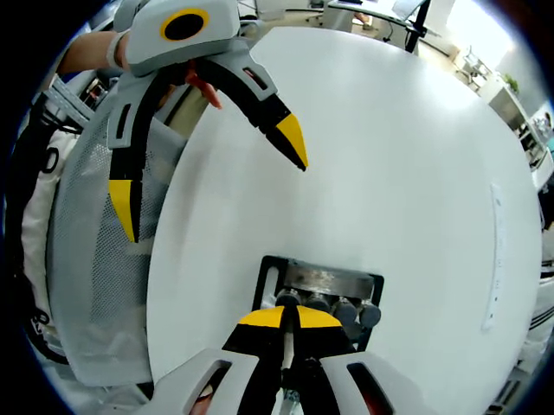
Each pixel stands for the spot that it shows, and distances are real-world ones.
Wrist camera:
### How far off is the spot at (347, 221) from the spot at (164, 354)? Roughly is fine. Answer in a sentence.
From the spot at (164, 354) to the spot at (347, 221) it is 314 mm.

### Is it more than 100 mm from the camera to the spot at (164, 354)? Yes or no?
Yes

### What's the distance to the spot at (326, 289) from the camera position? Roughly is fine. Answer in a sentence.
Measured from the camera, the spot at (326, 289) is 142 mm away.

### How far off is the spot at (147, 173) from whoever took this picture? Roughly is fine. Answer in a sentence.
Relative to the camera, the spot at (147, 173) sits at a depth of 209 mm.

